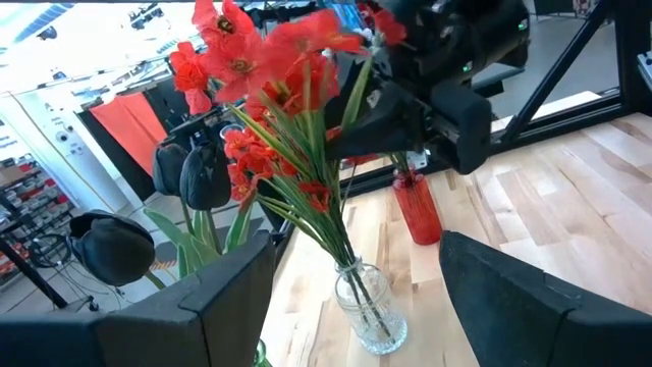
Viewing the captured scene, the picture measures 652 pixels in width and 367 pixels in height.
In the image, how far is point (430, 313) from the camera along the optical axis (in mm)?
423

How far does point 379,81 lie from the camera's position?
283mm

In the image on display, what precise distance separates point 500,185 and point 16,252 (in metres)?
3.582

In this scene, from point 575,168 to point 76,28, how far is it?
19.792 ft

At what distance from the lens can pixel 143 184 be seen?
217.70 inches

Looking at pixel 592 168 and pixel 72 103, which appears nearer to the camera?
pixel 592 168

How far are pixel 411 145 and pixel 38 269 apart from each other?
12.702 feet

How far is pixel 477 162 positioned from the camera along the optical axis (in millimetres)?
229

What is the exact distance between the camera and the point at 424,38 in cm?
23.5

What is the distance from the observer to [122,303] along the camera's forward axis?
275.8 cm

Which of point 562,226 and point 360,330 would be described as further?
point 562,226

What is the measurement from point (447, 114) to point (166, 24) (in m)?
5.747

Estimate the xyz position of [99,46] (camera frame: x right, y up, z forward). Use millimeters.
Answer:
(-3327, 2033, 4731)

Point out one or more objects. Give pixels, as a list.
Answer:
- red blossoms (255,70)

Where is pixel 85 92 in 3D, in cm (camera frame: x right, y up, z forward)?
(-365.5, 141.6, 489.4)

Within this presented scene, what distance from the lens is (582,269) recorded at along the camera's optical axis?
0.387 m

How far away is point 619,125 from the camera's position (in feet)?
1.959
